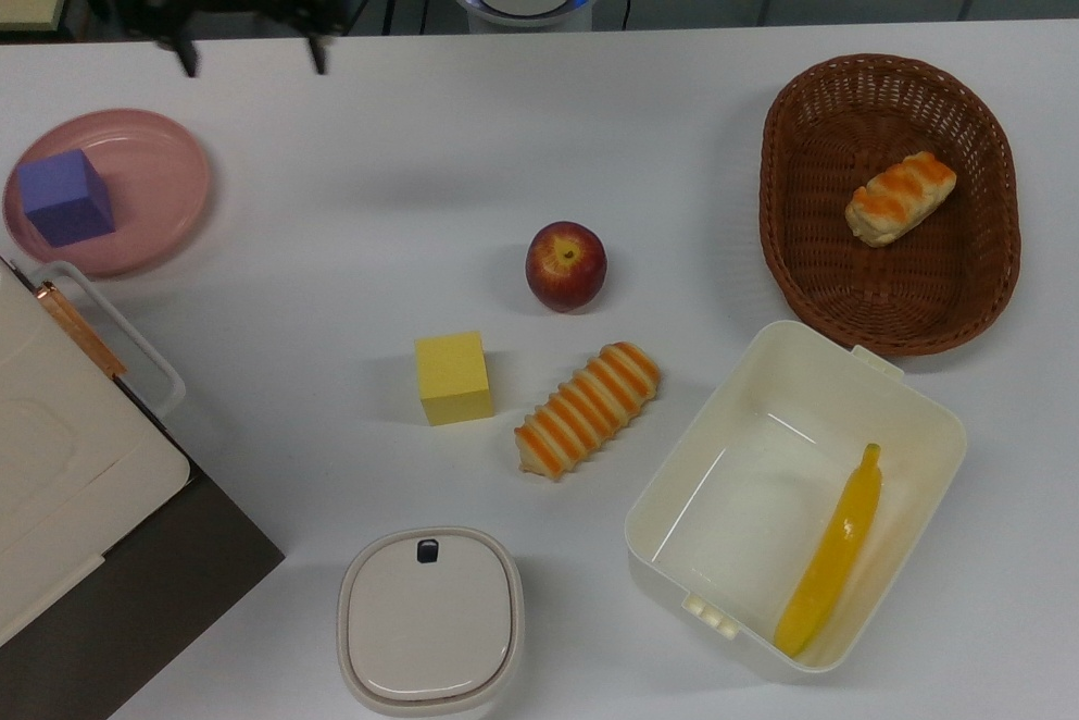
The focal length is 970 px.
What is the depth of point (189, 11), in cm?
62.9
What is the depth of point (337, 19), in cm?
64.8
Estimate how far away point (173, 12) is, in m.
0.628
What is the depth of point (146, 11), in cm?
64.9
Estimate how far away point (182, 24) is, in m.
0.639
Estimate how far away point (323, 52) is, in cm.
68.5
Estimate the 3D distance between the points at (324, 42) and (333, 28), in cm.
2.3
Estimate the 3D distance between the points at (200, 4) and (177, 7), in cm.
1.6
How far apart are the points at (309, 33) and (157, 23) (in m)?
0.100
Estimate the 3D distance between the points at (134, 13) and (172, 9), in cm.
2.8
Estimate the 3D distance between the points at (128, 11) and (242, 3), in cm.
7.9
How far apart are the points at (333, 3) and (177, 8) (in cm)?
9.8
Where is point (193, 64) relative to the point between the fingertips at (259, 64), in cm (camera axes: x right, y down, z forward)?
-4.2, 0.5, -1.3
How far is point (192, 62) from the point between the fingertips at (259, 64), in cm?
4.5
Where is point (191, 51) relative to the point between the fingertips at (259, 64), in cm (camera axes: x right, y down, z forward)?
-4.2, -0.4, -1.6
